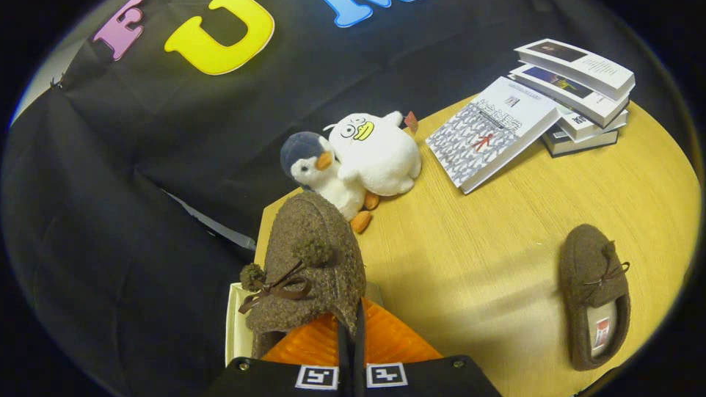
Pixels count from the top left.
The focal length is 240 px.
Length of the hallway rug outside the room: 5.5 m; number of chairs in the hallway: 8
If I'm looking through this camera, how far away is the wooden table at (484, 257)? Around 320 millimeters
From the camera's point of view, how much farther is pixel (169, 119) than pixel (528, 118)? Around 294 millimeters
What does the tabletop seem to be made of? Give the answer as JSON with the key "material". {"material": "wood"}
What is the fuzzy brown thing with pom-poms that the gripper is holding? A slipper-like shoe
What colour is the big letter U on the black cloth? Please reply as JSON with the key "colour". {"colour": "yellow"}
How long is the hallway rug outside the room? The hallway rug is 5.5 m long.
